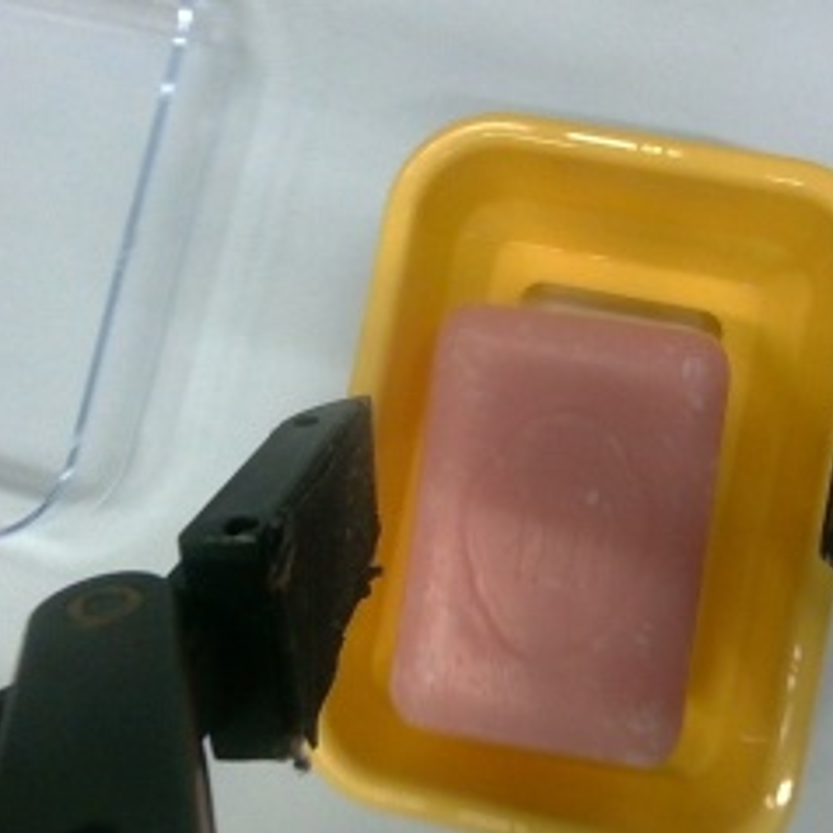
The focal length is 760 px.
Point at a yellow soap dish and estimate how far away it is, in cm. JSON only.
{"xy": [547, 208], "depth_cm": 15.4}
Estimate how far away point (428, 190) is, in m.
0.142
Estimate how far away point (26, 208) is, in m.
0.186
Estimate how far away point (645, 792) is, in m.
0.140
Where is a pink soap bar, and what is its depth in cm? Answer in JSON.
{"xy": [575, 397], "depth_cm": 13.1}
